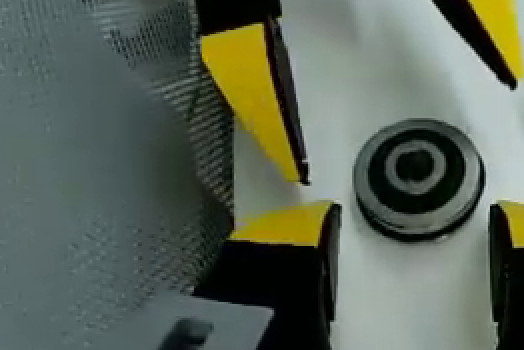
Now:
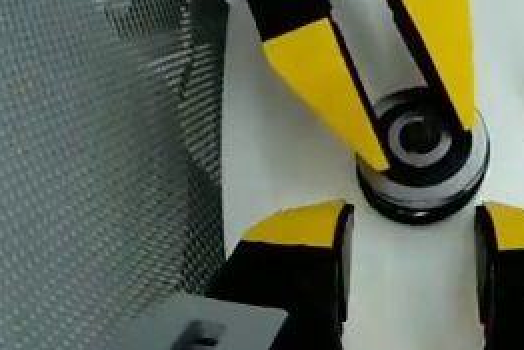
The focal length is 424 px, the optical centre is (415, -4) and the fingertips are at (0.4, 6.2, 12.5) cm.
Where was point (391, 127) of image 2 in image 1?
[387, 156]
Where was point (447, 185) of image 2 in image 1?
[441, 211]
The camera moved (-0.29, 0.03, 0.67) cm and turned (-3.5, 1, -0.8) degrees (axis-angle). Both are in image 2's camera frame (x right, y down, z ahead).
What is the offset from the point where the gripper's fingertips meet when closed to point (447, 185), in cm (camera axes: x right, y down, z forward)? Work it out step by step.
Same point in image 1: (441, 211)
Lens distortion: too large to triangulate
Estimated depth ≈ 11.6 cm
Right of the camera ≈ 0.9 cm
Down from the camera ≈ 5.6 cm
From the fingertips = (right, down, depth) - fingertips = (0.9, 5.6, 11.6) - (0.4, 6.2, 12.5) = (0.5, -0.6, -0.9) cm
Would closing now pinch that exact spot? yes
